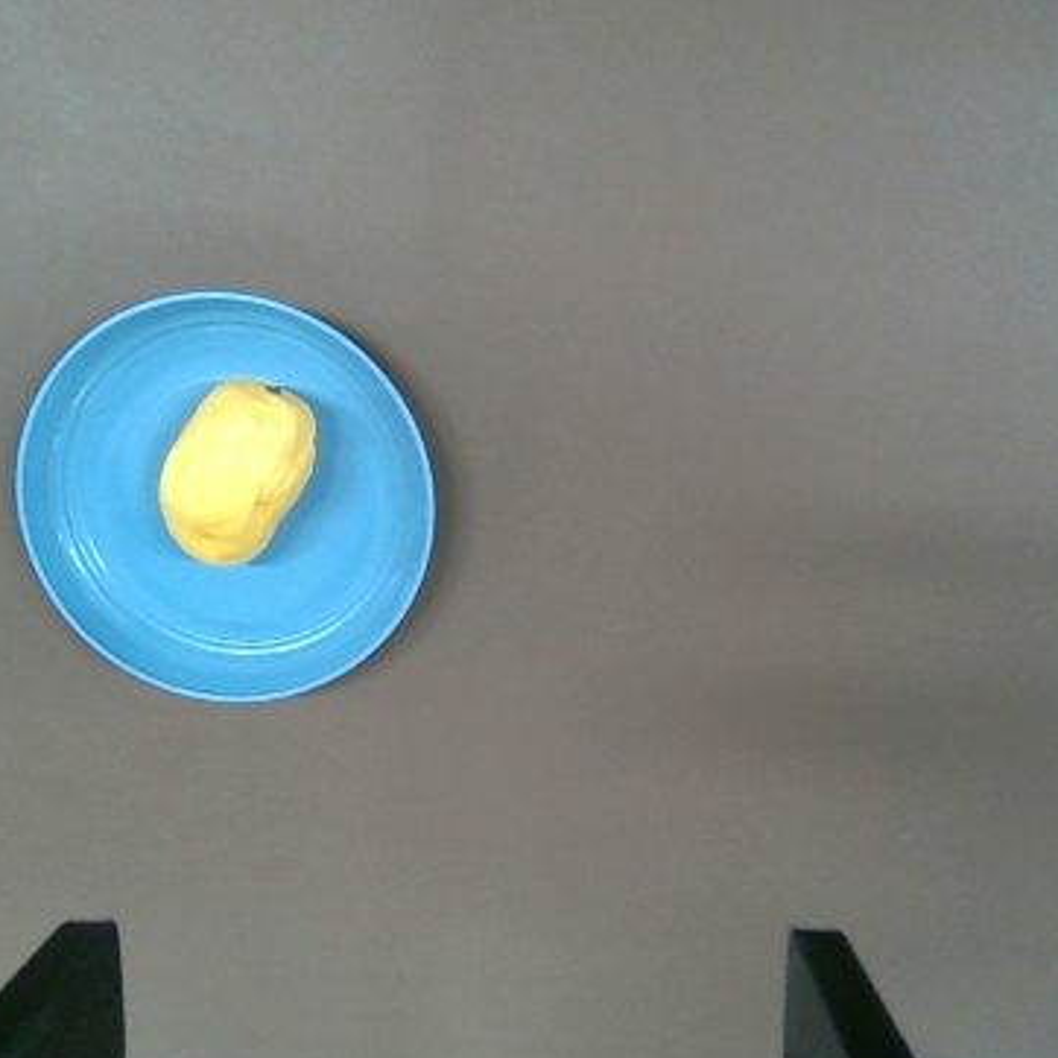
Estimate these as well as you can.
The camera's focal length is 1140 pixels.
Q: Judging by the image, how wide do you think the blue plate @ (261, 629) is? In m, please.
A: Around 0.200 m.
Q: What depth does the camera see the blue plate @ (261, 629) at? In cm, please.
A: Around 56.9 cm.
